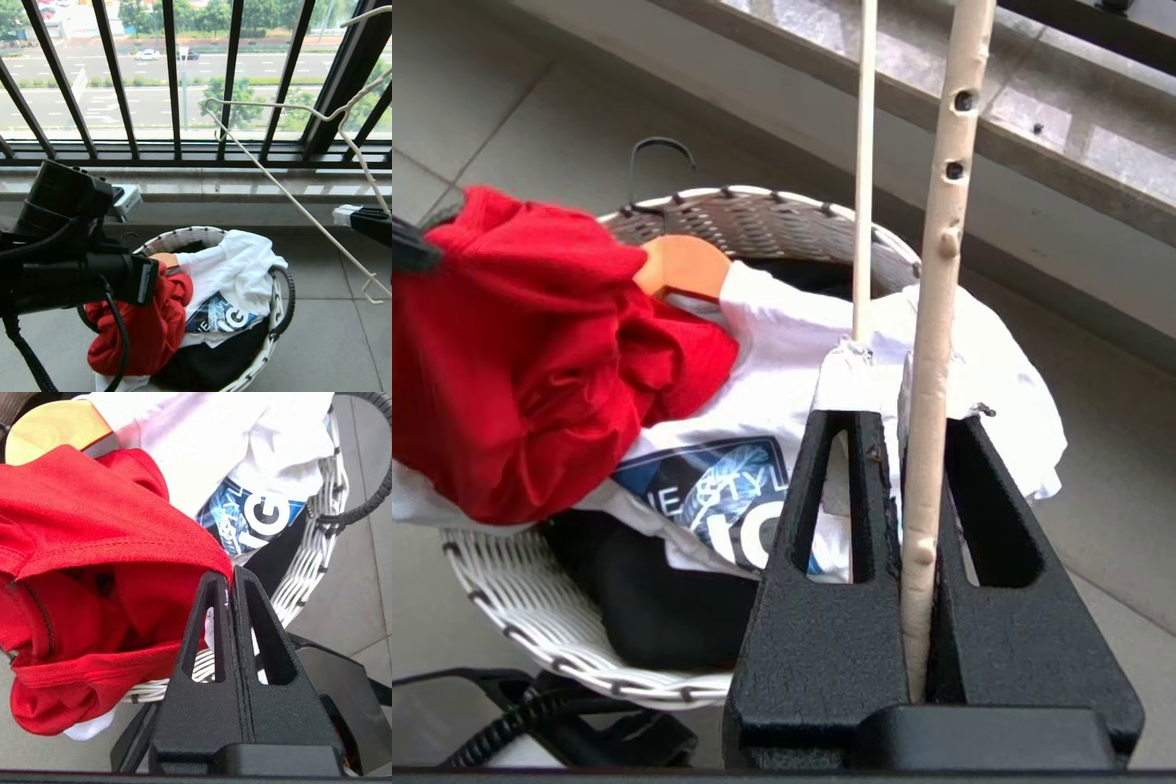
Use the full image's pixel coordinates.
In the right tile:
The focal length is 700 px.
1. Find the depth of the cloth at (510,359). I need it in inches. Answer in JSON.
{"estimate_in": 15.7}
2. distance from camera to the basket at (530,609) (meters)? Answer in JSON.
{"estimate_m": 0.487}
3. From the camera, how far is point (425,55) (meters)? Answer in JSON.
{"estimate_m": 1.101}
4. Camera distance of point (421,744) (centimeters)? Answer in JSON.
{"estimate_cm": 52.8}
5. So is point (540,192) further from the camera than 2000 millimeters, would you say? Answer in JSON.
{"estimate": false}
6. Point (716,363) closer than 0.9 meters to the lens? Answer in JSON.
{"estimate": true}
